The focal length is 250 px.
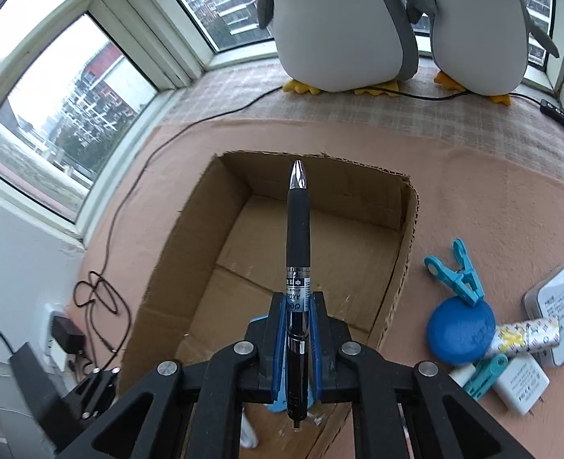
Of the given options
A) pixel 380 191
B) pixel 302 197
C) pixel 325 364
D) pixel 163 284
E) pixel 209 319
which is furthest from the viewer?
pixel 209 319

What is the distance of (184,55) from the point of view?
41.2cm

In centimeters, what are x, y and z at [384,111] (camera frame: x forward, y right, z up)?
(24.0, 11.3, 13.3)

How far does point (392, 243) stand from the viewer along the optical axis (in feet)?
0.575

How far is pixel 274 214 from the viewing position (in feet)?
0.752

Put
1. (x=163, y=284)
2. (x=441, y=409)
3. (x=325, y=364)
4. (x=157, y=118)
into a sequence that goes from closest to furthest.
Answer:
(x=441, y=409)
(x=325, y=364)
(x=163, y=284)
(x=157, y=118)

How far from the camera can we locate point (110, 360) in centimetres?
25.1

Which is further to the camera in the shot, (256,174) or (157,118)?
(157,118)

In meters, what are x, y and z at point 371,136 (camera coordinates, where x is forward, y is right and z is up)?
(0.231, 0.090, 0.095)

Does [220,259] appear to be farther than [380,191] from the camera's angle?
Yes

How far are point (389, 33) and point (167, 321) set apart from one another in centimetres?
35.8

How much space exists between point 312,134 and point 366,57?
0.363 ft

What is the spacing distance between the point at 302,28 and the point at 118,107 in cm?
43.6

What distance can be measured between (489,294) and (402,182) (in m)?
0.114

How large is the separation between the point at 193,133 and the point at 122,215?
0.181m

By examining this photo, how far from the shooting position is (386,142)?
8.71 inches

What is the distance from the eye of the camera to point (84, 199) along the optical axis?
0.406m

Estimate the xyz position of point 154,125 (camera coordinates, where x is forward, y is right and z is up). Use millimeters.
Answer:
(451, -276, 221)

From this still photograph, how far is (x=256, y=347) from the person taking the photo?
0.079 metres

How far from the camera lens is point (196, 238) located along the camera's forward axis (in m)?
0.212

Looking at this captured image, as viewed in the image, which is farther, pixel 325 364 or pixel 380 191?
pixel 380 191

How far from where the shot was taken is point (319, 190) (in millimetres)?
189

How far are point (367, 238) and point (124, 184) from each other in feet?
1.433
